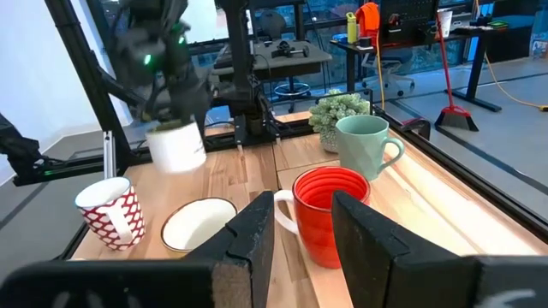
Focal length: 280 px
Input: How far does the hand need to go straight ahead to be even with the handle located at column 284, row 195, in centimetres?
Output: 20.3 centimetres
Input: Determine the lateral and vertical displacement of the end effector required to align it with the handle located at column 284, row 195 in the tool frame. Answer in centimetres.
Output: Left by 0.4 centimetres, then down by 10.9 centimetres
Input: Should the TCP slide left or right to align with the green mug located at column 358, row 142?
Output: Right
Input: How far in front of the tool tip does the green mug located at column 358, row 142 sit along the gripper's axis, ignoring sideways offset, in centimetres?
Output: 33.0 centimetres
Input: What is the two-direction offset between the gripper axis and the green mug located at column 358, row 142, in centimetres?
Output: Right by 11.6 centimetres, then down by 8.3 centimetres
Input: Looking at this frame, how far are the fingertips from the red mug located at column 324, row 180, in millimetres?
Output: 246 millimetres
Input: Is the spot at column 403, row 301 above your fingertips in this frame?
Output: No
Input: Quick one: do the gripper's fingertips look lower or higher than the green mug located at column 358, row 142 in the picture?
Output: Lower
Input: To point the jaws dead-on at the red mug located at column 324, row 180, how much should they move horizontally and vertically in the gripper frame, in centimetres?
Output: Right by 4.6 centimetres, then down by 9.7 centimetres
